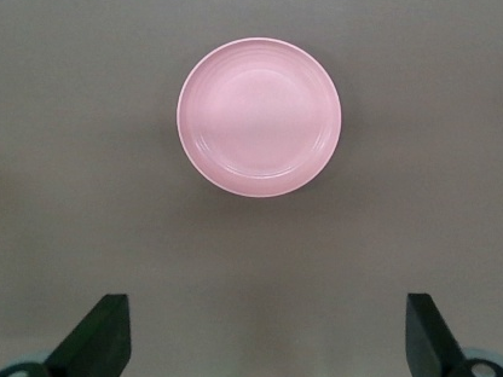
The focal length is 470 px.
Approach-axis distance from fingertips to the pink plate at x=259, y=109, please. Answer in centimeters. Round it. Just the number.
43
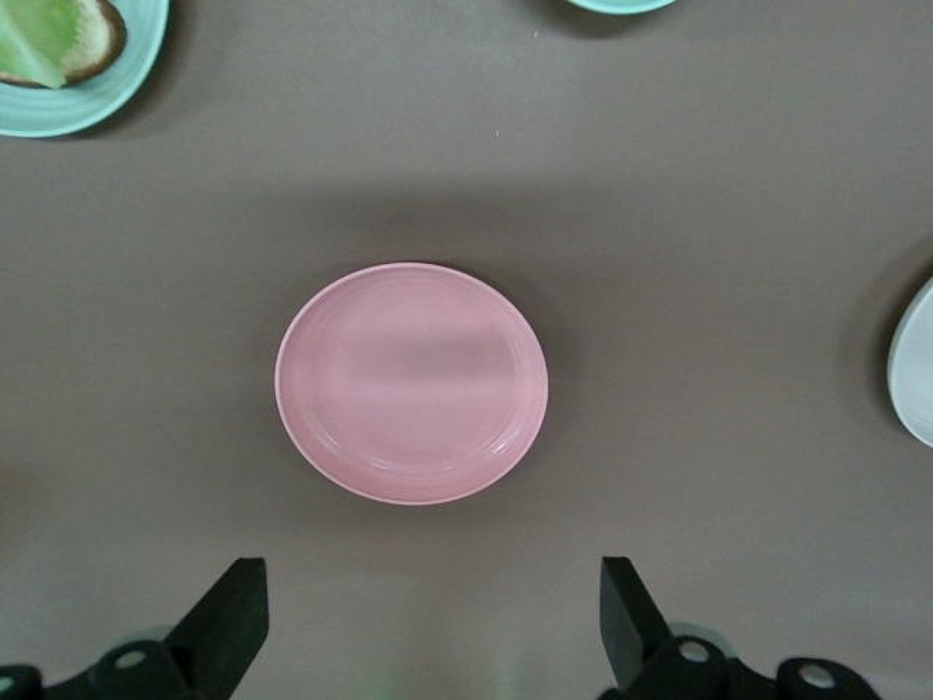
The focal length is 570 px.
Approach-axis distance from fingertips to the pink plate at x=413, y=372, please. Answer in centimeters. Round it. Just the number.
27
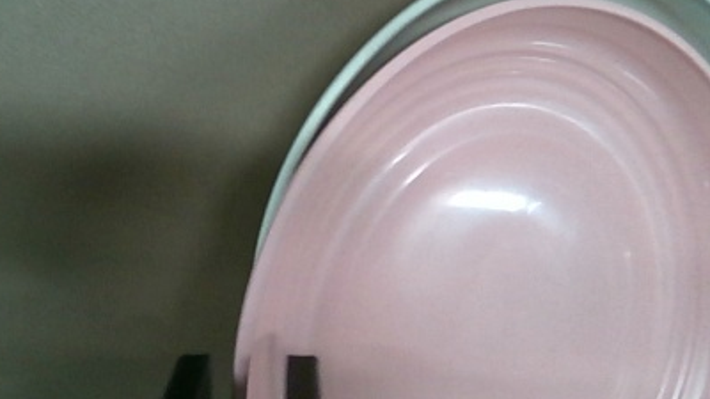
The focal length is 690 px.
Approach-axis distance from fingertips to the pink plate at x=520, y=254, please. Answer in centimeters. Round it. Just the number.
3
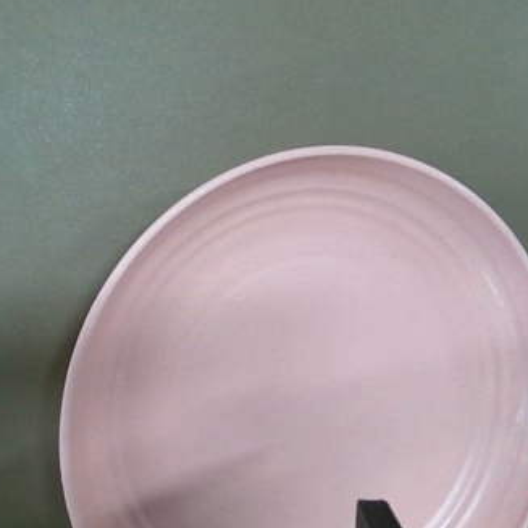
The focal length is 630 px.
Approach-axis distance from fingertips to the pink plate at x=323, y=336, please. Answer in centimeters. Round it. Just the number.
8
